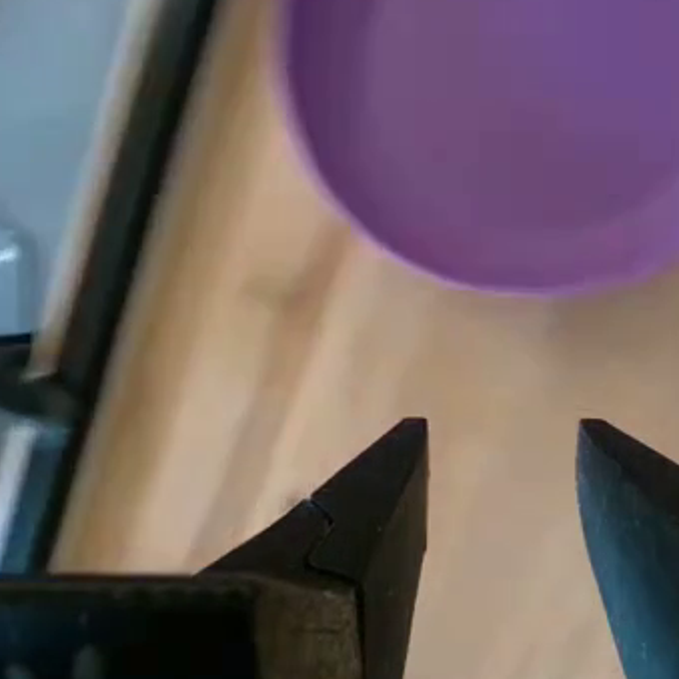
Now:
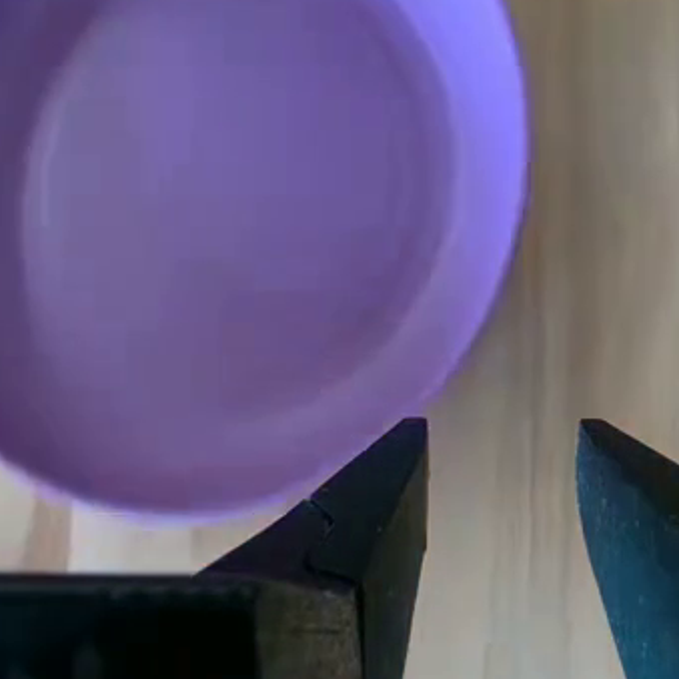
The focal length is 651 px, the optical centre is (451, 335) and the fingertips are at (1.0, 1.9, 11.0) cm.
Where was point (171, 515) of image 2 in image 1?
[431, 272]
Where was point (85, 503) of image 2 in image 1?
[370, 235]
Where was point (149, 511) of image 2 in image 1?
[414, 263]
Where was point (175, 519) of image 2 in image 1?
[433, 276]
